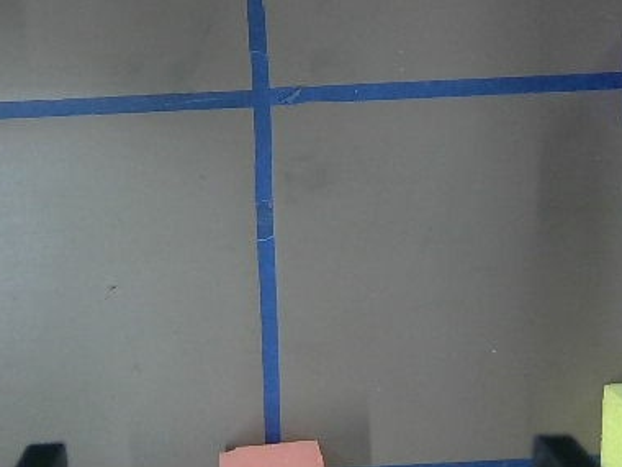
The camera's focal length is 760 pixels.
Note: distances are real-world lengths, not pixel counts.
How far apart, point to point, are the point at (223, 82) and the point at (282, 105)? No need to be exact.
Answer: roughly 4 centimeters
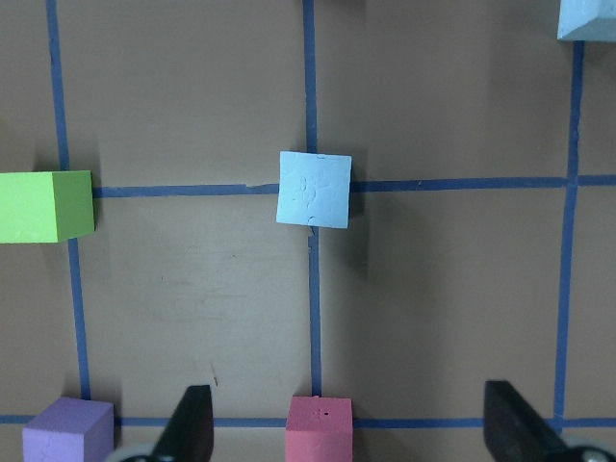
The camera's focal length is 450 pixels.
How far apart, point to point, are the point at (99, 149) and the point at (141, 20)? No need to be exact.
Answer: roughly 13 centimeters
